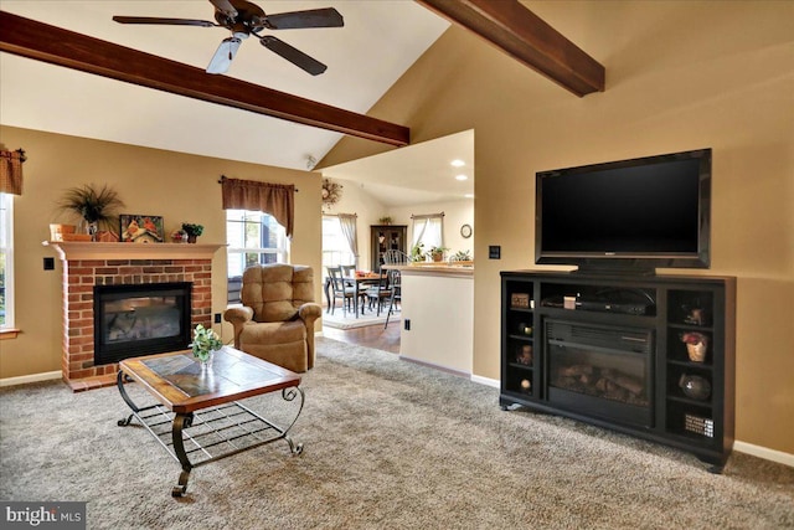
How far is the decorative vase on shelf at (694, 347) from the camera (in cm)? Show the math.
Opposite edges: (694, 331), (694, 362)
Actual size ≈ 17.2 cm
Size in pixels = 362 - 331 = 31 px
Focal length ≈ 430 px
Depth = focal length * actual size / size in pixels = 430 * 17.2 / 31 = 238.6 cm
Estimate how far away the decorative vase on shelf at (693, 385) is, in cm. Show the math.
Opposite edges: (679, 386), (711, 386)
Actual size ≈ 18.3 cm
Size in pixels = 711 - 679 = 32 px
Depth = focal length * actual size / size in pixels = 430 * 18.3 / 32 = 245.9 cm
